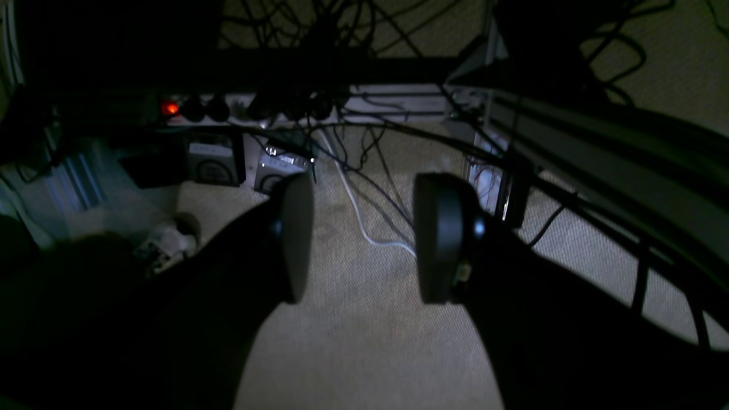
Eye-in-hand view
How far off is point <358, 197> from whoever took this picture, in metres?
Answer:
0.633 metres
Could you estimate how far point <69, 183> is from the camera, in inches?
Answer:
22.8 inches
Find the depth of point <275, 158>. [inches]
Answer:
22.9 inches
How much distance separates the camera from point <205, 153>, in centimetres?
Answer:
57.5 centimetres
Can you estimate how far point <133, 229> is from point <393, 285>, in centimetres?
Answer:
59.7 centimetres
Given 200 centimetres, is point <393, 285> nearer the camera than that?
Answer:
Yep
